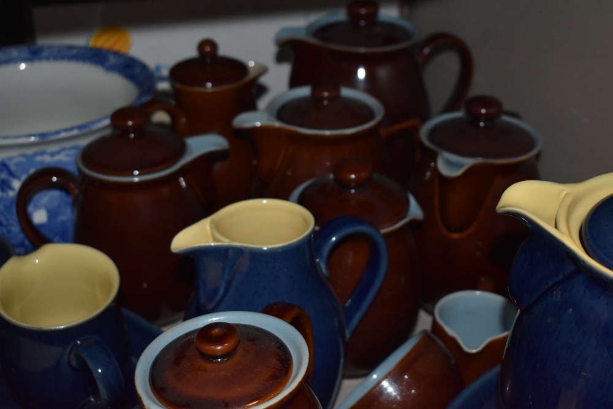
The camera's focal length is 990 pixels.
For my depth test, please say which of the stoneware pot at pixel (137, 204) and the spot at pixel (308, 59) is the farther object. the spot at pixel (308, 59)
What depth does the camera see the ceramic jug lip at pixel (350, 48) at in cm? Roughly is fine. 85 cm
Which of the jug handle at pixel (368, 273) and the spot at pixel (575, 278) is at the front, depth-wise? the spot at pixel (575, 278)
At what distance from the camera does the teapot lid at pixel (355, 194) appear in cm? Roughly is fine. 71 cm
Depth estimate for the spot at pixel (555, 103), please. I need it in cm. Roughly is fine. 81 cm
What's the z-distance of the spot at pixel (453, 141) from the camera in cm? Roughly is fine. 76 cm
